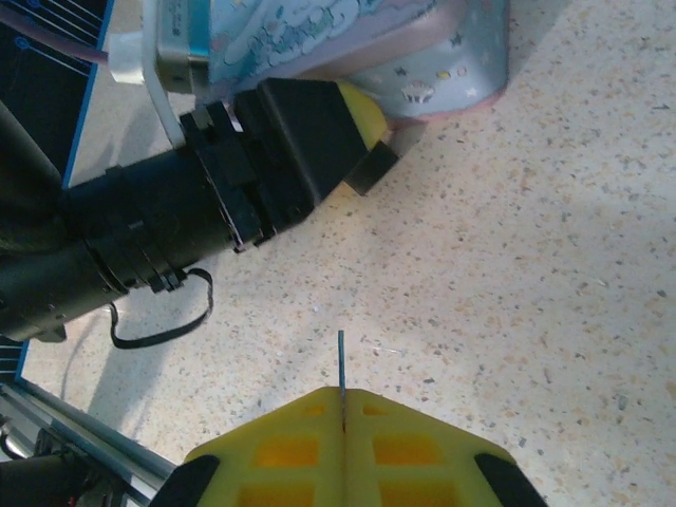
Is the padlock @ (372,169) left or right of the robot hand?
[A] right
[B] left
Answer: A
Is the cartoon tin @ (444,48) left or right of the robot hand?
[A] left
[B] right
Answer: B
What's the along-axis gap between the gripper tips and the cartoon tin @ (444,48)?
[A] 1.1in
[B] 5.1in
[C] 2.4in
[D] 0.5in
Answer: B
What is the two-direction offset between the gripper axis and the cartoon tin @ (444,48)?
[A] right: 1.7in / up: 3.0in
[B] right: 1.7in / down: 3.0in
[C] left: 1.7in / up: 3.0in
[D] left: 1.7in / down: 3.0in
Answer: A
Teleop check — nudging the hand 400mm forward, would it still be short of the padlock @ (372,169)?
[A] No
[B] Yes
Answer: A
